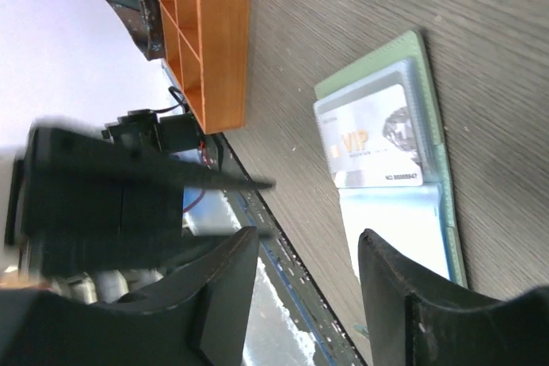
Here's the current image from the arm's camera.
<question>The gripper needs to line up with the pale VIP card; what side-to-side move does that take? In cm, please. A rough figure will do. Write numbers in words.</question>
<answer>Right by four centimetres.</answer>
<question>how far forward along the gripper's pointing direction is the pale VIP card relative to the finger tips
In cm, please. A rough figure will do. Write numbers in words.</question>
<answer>Seven centimetres.</answer>
